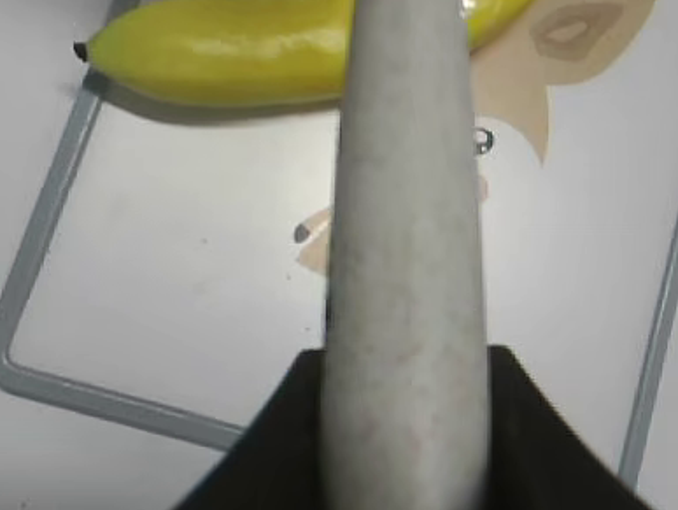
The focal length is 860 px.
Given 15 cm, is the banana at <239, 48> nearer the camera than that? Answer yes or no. no
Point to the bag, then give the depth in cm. not visible
